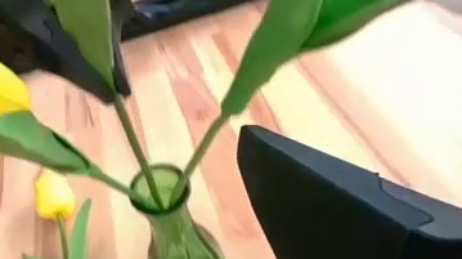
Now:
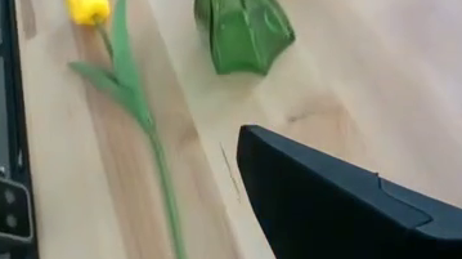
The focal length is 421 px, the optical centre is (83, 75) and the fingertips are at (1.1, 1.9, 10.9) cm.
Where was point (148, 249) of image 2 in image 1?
out of view
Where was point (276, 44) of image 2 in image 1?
out of view
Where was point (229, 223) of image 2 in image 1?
out of view
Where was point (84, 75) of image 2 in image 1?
out of view
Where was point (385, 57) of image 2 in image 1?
out of view
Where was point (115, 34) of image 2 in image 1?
[73, 240]
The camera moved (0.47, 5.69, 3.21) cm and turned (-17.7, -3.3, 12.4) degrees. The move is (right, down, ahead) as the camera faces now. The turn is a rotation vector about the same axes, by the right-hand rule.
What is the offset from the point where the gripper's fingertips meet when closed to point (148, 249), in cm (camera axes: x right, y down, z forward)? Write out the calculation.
In image 1: out of view, so can't triangulate
Depth ≈ 27.3 cm
Right of the camera = (x − centre x) × depth / focal length = (148 − 83) × 27.3 / 421 = 4.2 cm
Down from the camera = (y − centre y) × depth / focal length = (249 − 75) × 27.3 / 421 = 11.3 cm
Offset = (right, down, depth) − fingertips = (4.2, 11.3, 27.3) − (1.1, 1.9, 10.9) = (3.1, 9.4, 16.4) cm
Would the fingertips close on that exact spot? no
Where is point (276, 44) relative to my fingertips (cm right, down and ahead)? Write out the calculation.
In image 1: out of view, so can't triangulate
Depth ≈ 27.5 cm
Right of the camera = (x − centre x) × depth / focal length = (276 − 83) × 27.5 / 421 = 12.6 cm
Down from the camera = (y − centre y) × depth / focal length = (44 − 75) × 27.5 / 421 = -2.0 cm
Offset = (right, down, depth) − fingertips = (12.6, -2.0, 27.5) − (1.1, 1.9, 10.9) = (11.5, -3.9, 16.6) cm
Would the fingertips close on that exact spot? no
